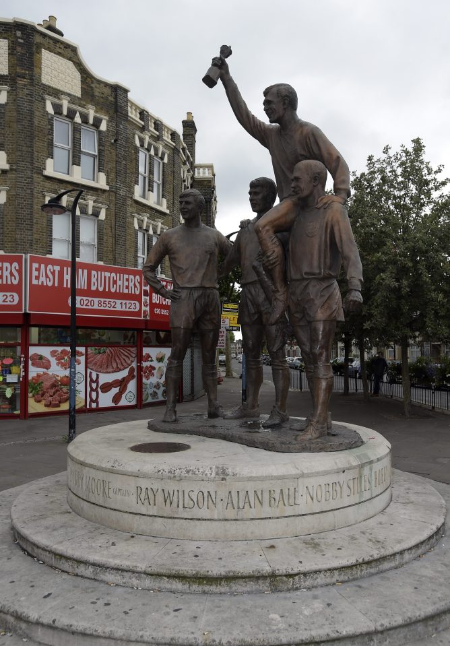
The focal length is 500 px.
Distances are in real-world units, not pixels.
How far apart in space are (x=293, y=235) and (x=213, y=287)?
4.39ft

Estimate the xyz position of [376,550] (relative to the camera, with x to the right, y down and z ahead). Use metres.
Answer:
(1.06, 1.58, 3.49)

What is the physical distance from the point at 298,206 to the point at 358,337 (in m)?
12.5

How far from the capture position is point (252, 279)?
576 centimetres

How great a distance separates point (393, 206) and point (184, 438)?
11756 mm

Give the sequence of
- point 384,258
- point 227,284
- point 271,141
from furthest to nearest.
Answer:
point 227,284
point 384,258
point 271,141

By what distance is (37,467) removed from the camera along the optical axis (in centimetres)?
839

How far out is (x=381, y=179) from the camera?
14430 mm

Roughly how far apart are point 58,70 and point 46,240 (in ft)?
18.8

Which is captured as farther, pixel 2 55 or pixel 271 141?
pixel 2 55

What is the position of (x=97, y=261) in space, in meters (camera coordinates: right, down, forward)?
(-4.44, -2.13, 17.41)

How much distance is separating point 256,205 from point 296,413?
35.4ft

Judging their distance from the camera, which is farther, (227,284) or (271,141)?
(227,284)

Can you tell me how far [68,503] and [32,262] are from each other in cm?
1109

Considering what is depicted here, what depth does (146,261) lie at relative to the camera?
616 cm

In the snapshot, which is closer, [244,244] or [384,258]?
[244,244]

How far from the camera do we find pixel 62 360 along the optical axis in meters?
15.7

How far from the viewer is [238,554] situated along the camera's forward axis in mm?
3400

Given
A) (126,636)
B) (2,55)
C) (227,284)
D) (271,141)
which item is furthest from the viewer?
(227,284)

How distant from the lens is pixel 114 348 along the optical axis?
1709cm

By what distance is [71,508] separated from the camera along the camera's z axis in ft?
14.8

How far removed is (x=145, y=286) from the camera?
1738 centimetres

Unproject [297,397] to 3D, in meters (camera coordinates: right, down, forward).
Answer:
(3.17, 3.28, 21.92)
